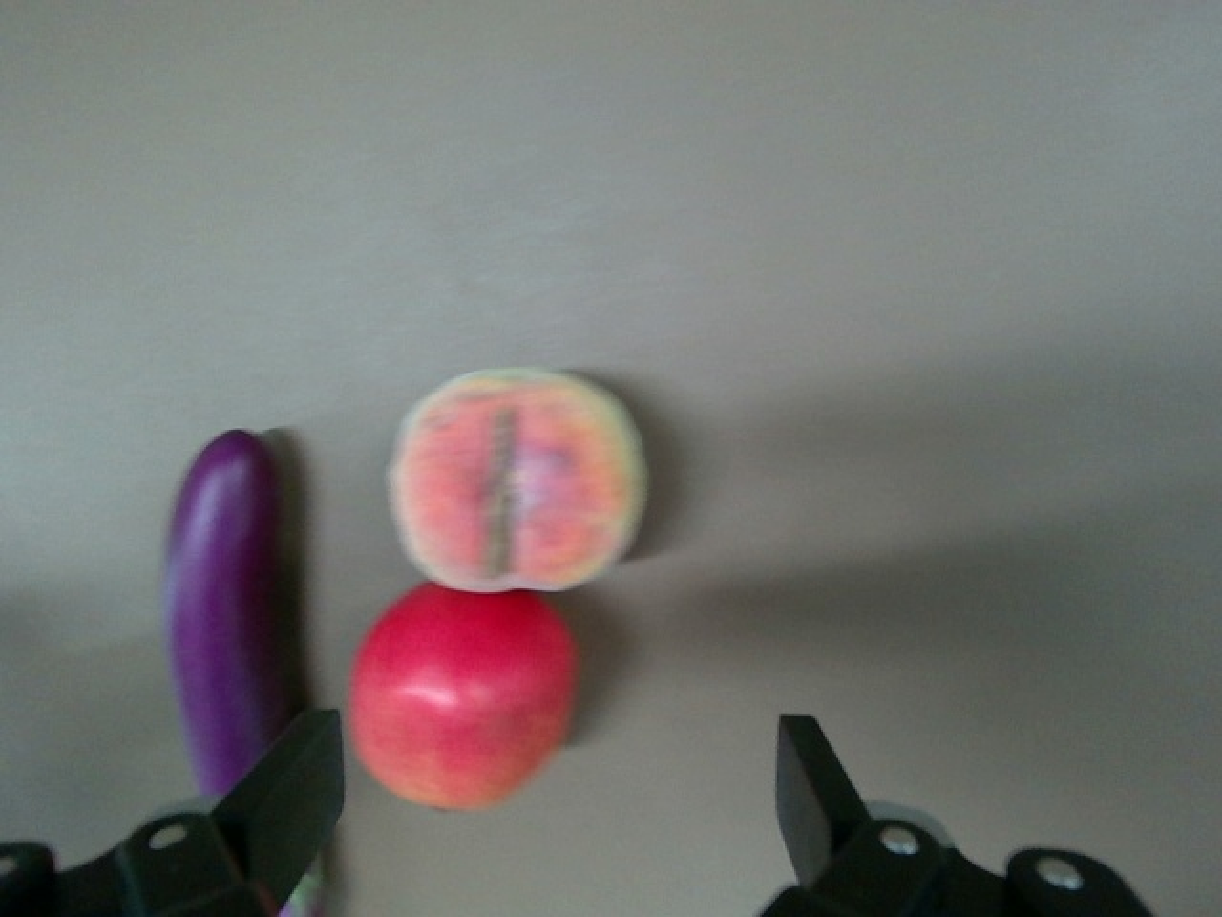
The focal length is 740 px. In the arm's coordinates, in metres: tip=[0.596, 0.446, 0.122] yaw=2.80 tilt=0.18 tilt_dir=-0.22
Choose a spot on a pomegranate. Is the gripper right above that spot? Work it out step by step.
Pomegranate: at (464, 700)
Going straight down, the gripper lands at: (640, 574)
Error right in the image ~ -0.045 m
Error up in the image ~ -0.022 m
Image right, in the arm's axes = (cos(yaw), sin(yaw)) = (cos(2.80), sin(2.80)) = (-0.942, 0.335)
Image up, in the arm's axes = (-sin(yaw), cos(yaw)) = (-0.335, -0.942)
Move = error right * image right + error up * image up = -0.045 * (-0.942, 0.335) + (-0.022) * (-0.335, -0.942) = (0.050, 0.006) m
Goal = tip + move = (0.596, 0.446) + (0.050, 0.006) = (0.646, 0.452) m
Distance to move = sqrt(0.050**2 + 0.006**2) = 0.050 m
Lined up (within 0.02 m)? 0.050 >= 0.02, so no
